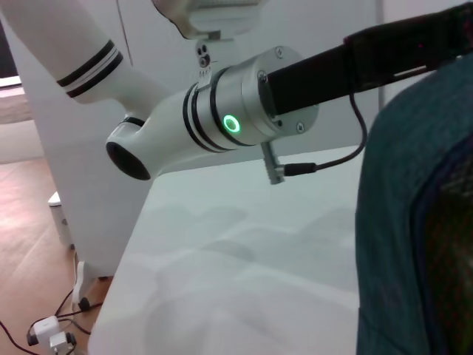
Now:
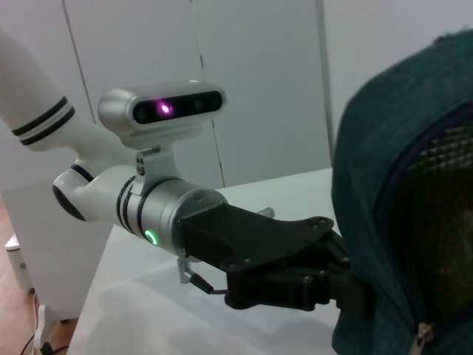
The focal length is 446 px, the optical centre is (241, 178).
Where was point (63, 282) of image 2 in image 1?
[102, 241]
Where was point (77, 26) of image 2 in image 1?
out of view
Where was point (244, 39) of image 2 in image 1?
out of view
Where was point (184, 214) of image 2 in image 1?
moved
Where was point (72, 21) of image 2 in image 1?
out of view
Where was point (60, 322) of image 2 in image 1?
[99, 278]
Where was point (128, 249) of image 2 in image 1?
[162, 220]
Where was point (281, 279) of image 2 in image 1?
moved
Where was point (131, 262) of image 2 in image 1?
[163, 235]
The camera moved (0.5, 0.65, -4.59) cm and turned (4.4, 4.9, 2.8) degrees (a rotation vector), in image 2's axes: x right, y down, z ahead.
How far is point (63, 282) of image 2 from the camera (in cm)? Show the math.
In image 1: (102, 241)
Lens distortion: small
With the camera's turn undone = (102, 241) rotated by (-4.4, -4.9, -2.8) degrees = (61, 287)
Shift in y = 287 - 282 = 5 px, too small to triangulate
Depth by eye: about 153.2 cm
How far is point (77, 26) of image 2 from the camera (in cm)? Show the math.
In image 1: out of view, so can't triangulate
Depth by eye: about 116.5 cm
